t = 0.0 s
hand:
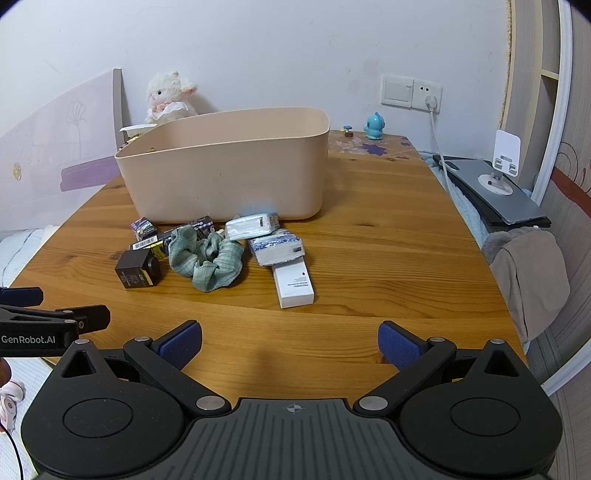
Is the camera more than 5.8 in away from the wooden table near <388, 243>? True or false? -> true
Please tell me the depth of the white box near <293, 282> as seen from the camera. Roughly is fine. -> 10 in
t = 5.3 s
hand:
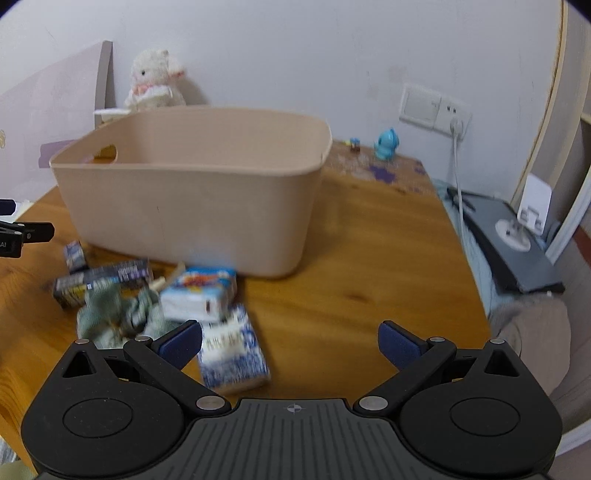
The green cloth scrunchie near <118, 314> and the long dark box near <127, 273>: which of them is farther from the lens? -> the long dark box
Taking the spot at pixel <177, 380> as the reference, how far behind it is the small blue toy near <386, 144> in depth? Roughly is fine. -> 18 in
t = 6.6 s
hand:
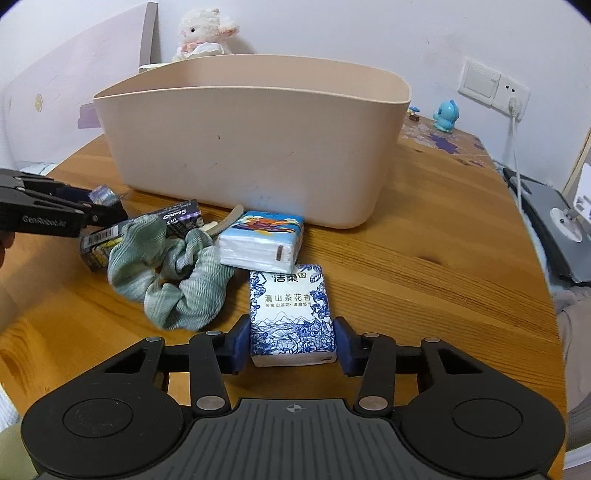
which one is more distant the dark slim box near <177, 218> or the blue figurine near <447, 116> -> the blue figurine
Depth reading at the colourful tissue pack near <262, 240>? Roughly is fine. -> 6 in
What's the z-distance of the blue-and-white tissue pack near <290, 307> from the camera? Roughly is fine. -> 6 in
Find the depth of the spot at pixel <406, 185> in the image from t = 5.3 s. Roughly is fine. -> 18 in
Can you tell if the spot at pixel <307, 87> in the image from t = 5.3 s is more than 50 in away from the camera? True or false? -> false
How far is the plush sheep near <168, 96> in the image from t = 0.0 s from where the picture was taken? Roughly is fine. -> 23 in
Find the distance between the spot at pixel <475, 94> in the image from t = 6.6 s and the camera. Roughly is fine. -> 17 in
